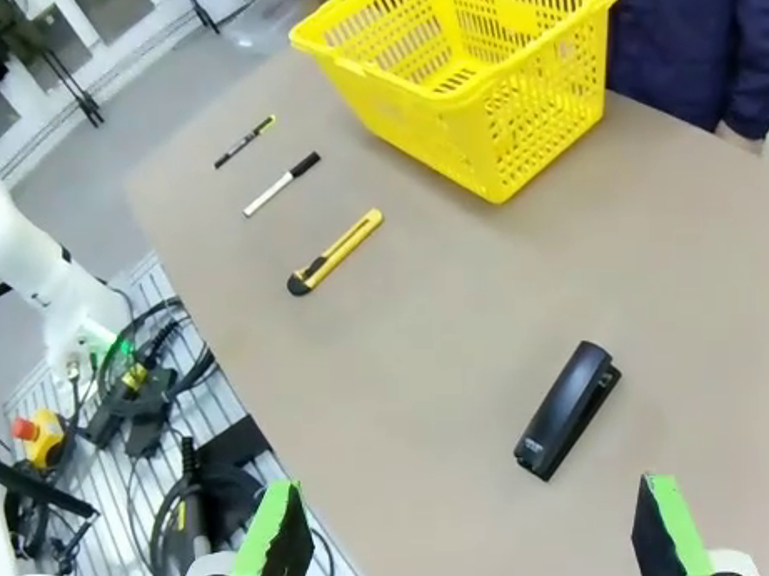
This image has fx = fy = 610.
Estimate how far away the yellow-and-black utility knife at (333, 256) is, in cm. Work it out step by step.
Real size ≈ 14.3 cm
Endpoints: (291, 291), (383, 216)
Size in pixels = √((383 - 291)² + (291 - 216)²) = 119 px
Depth = focal length × real size / size in pixels = 610 × 14.3 / 119 = 73.3 cm
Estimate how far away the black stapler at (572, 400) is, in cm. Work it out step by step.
Real size ≈ 11.8 cm
Endpoints: (526, 470), (606, 350)
Size in pixels = √((606 - 526)² + (470 - 350)²) = 144 px
Depth = focal length × real size / size in pixels = 610 × 11.8 / 144 = 50.0 cm
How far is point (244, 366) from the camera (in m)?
0.668
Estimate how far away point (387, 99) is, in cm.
63.4
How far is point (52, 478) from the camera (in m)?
0.816
